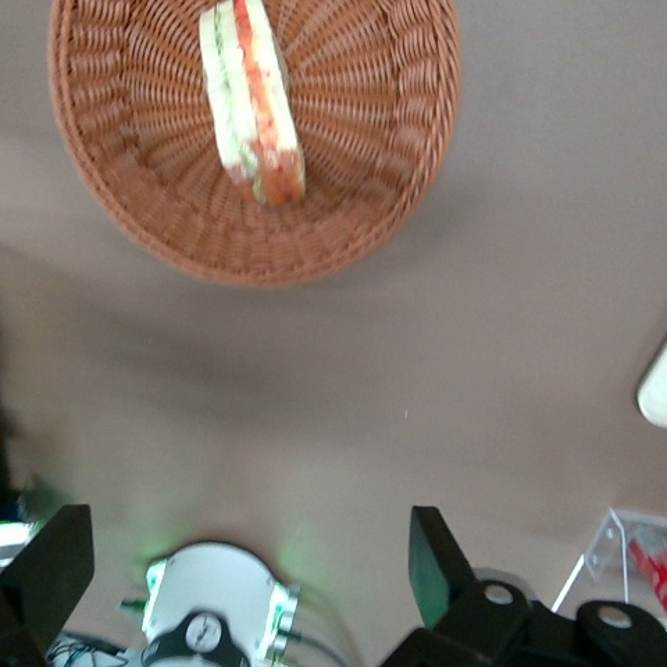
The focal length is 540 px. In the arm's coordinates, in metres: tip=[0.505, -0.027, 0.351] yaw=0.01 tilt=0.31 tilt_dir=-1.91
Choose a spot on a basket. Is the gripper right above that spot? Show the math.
Basket: pixel (373, 63)
Spot straight below the gripper: (320, 234)
Error right in the image ~ 0.037 m
Error up in the image ~ 0.129 m
Image right, in the arm's axes = (cos(yaw), sin(yaw)) = (cos(0.01), sin(0.01)) = (1.000, 0.010)
Image up, in the arm's axes = (-sin(yaw), cos(yaw)) = (-0.010, 1.000)
Move = error right * image right + error up * image up = 0.037 * (1.000, 0.010) + 0.129 * (-0.010, 1.000) = (0.036, 0.129) m
New position = tip + move = (0.505, -0.027) + (0.036, 0.129) = (0.541, 0.102) m
Distance to move = sqrt(0.036**2 + 0.129**2) = 0.134 m
Lined up (within 0.02 m)? 0.134 >= 0.02, so no
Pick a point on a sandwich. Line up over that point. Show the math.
Sandwich: pixel (259, 152)
Spot straight below the gripper: (320, 234)
Error right in the image ~ -0.033 m
Error up in the image ~ 0.077 m
Image right, in the arm's axes = (cos(yaw), sin(yaw)) = (cos(0.01), sin(0.01)) = (1.000, 0.010)
Image up, in the arm's axes = (-sin(yaw), cos(yaw)) = (-0.010, 1.000)
Move = error right * image right + error up * image up = -0.033 * (1.000, 0.010) + 0.077 * (-0.010, 1.000) = (-0.034, 0.077) m
New position = tip + move = (0.505, -0.027) + (-0.034, 0.077) = (0.471, 0.050) m
Distance to move = sqrt((-0.034)**2 + 0.077**2) = 0.084 m
Lined up before moving (within 0.02 m)? 0.084 >= 0.02, so no
